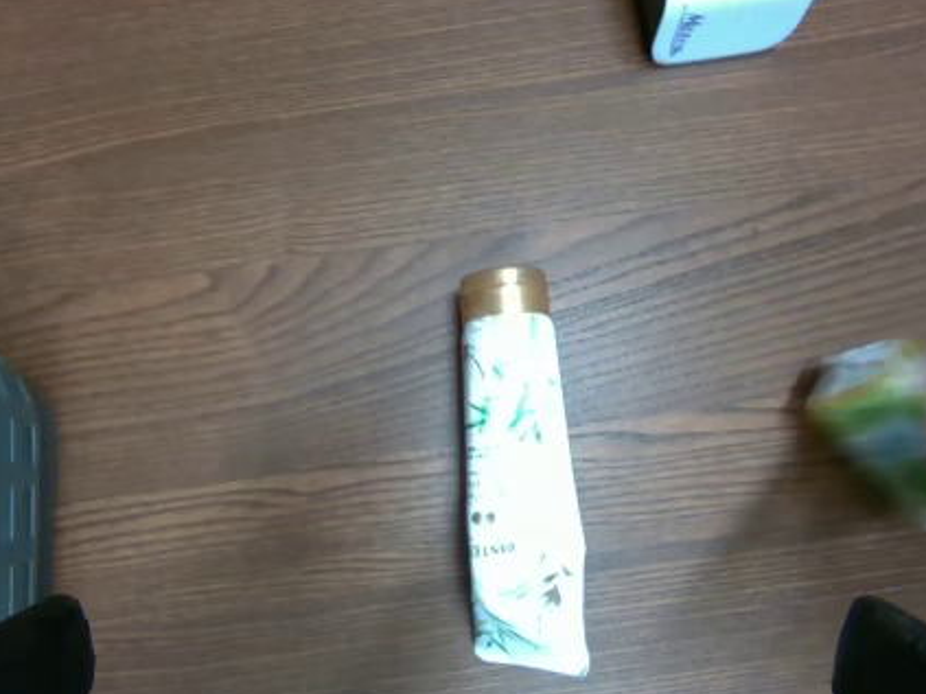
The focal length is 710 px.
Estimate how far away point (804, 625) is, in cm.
39.3
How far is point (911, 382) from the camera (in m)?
0.353
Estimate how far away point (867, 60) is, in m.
0.438
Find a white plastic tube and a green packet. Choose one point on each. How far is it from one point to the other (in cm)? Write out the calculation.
White plastic tube: at (522, 495), depth ≈ 35.6 cm
Green packet: at (881, 403), depth ≈ 35.2 cm
Gap in the image plane ≈ 18.5 cm
Depth gap = 35.6 − 35.2 = 0.4 cm
Total distance = √(gap in the image plane² + depth gap²) = √(18.5² + 0.4²) = 18.5 cm
